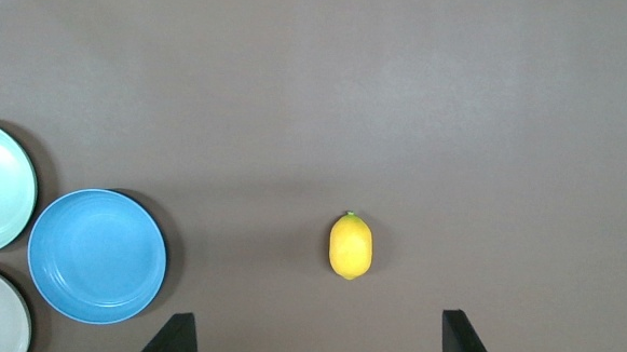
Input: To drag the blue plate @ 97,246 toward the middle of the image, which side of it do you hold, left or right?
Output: Right.
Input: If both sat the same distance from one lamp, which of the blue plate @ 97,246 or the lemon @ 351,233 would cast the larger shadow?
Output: The blue plate.
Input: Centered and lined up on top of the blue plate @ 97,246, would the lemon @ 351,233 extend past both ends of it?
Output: No.
